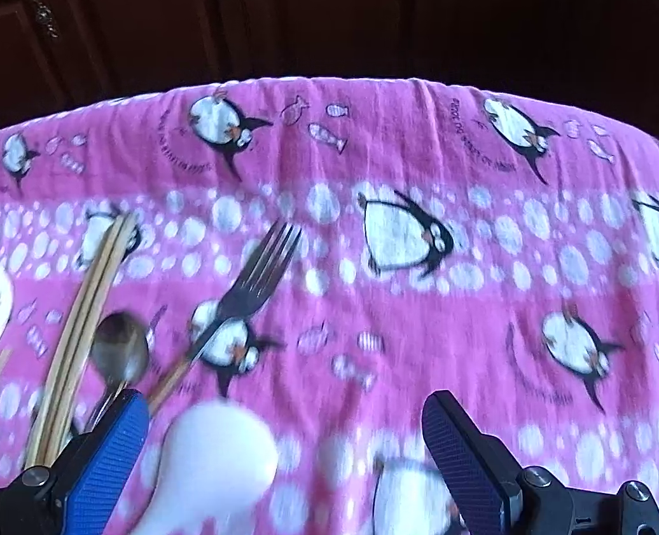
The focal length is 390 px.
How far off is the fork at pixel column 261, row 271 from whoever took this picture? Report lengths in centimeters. 21.5 cm.
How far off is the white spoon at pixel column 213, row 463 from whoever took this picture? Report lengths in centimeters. 15.0 cm.
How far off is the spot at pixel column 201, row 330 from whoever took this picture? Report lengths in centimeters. 19.5 cm.
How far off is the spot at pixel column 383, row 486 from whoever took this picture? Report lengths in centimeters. 14.6 cm.
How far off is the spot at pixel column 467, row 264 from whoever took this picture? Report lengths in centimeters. 21.0 cm.
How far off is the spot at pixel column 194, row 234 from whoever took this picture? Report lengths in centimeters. 23.0 cm.
